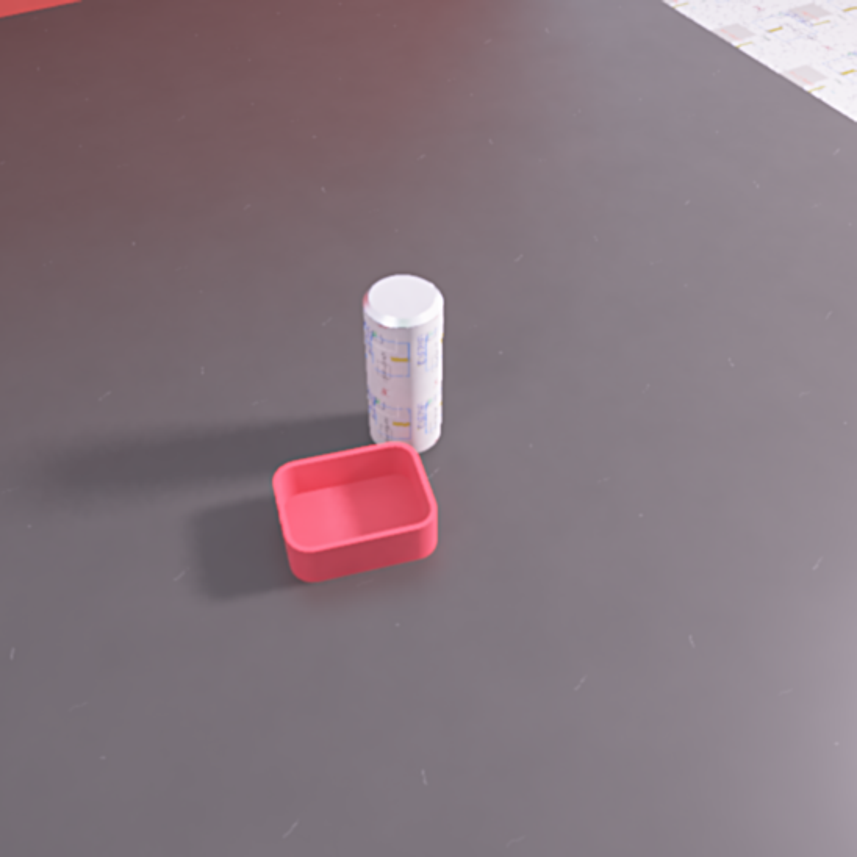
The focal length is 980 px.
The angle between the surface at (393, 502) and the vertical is 90°.
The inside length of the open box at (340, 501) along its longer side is 0.10 m.
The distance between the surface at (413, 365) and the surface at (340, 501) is 0.12 m.
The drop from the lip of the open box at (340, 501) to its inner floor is 0.03 m.
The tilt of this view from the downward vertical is 43°.
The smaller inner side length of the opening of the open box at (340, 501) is 0.07 m.
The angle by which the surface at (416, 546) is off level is 90°.
